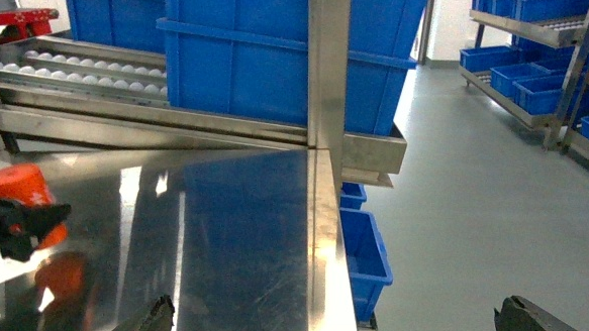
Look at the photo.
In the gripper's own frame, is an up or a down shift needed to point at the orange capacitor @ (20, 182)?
Down.
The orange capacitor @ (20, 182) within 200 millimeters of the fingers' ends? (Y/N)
N.
